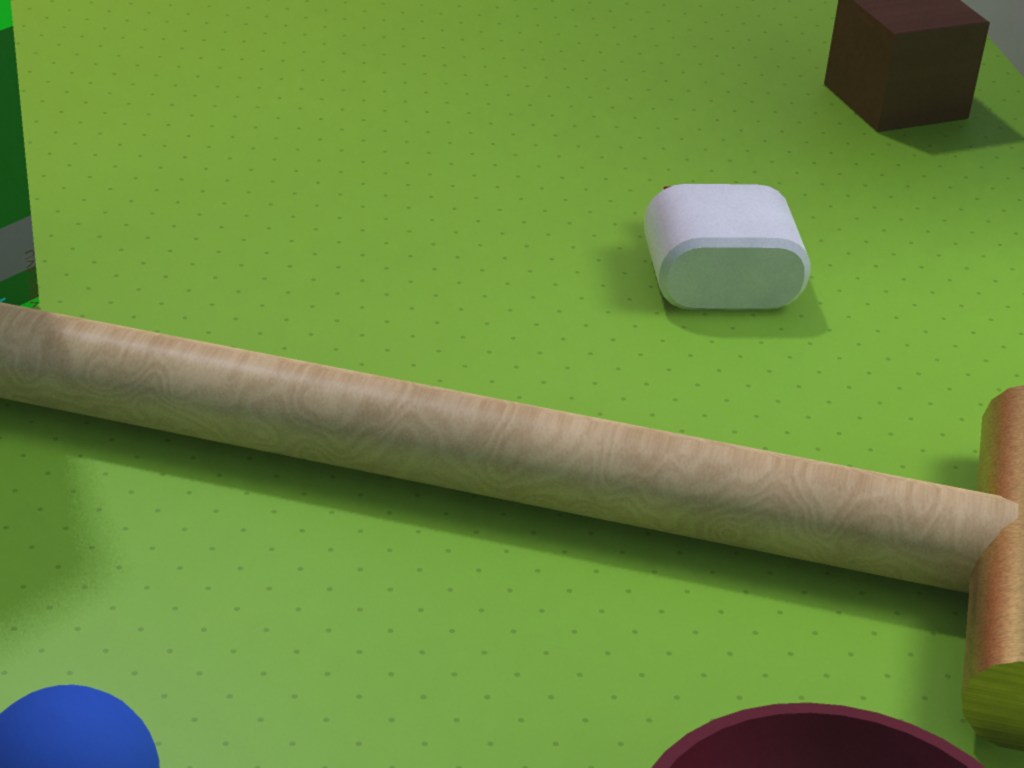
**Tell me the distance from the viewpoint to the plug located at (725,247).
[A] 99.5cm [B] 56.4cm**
[B] 56.4cm

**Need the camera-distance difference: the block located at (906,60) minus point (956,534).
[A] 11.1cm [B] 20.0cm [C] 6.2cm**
[B] 20.0cm

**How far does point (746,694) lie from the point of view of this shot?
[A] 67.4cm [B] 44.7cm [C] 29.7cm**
[B] 44.7cm

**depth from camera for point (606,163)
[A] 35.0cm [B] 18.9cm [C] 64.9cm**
[C] 64.9cm

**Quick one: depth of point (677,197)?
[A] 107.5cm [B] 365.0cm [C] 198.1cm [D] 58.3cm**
[D] 58.3cm

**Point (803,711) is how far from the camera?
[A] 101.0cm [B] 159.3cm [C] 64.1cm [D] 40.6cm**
[D] 40.6cm

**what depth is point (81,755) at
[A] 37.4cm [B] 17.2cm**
[A] 37.4cm

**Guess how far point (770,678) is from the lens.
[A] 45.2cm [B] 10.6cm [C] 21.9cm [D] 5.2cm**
[A] 45.2cm

